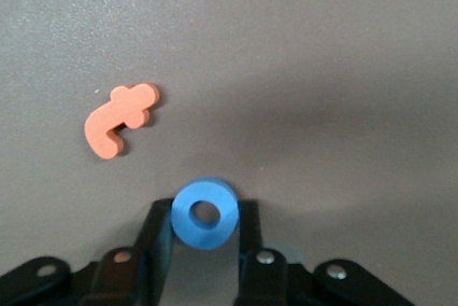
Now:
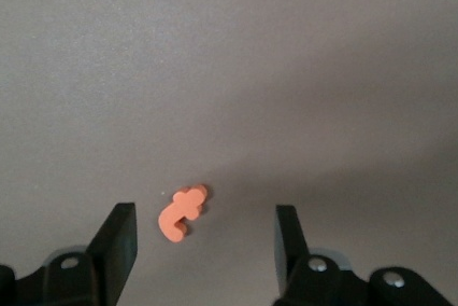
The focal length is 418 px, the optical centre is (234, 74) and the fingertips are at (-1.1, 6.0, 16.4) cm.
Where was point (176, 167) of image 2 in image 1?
[121, 55]
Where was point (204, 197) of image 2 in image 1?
[154, 100]
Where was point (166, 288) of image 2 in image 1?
[82, 227]
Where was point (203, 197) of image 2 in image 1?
[153, 99]
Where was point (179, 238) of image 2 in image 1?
[110, 155]
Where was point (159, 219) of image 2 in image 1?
[86, 123]
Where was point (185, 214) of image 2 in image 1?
[124, 120]
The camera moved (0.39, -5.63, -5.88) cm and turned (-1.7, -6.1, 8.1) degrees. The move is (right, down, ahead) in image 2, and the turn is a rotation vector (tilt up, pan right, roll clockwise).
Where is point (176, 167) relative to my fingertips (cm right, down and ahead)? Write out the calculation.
In image 1: (121, 55)
Lens distortion: small
Without the rotation = (121, 55) rotated by (1.7, 6.1, -8.1) degrees = (165, 56)
Disparity in y = 56 - 167 = -111 px
Pixels from centre = 56 - 74 = -18 px
Depth = (focal length * move down - pixels from centre * move ahead) / disparity = (418 * (-5.63) - (-18) * (-5.88)) / (-111) = (-2353.34 - 105.84) / (-111) = -2459.18 / (-111) = 22.2 cm
Right of the camera = (x - centre x) * depth / focal length = (176 - 234) * 22.2 / 418 = -3.1 cm
Down from the camera = (y - centre y) * depth / focal length = (167 - 74) * 22.2 / 418 = 4.9 cm
From the fingertips = (right, down, depth) - fingertips = (-3.1, 4.9, 22.2) - (-1.1, 6.0, 16.4) = (-2.0, -1.1, 5.8) cm
Is that point where the fingertips would close? no
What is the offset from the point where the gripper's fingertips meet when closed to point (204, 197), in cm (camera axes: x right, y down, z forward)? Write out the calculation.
In image 1: (154, 100)
Lens distortion: small
Without the rotation = (154, 100) rotated by (1.7, 6.1, -8.1) degrees = (203, 95)
Disparity in y = 95 - 197 = -102 px
Pixels from centre = 95 - 74 = 21 px
Depth = (focal length * move down - pixels from centre * move ahead) / disparity = (418 * (-5.63) - 21 * (-5.88)) / (-102) = (-2353.34 - (-123.48)) / (-102) = -2229.86 / (-102) = 21.9 cm
Right of the camera = (x - centre x) * depth / focal length = (204 - 234) * 21.9 / 418 = -1.6 cm
Down from the camera = (y - centre y) * depth / focal length = (197 - 74) * 21.9 / 418 = 6.4 cm
From the fingertips = (right, down, depth) - fingertips = (-1.6, 6.4, 21.9) - (-1.1, 6.0, 16.4) = (-0.5, 0.4, 5.5) cm
Is that point where the fingertips would close? no
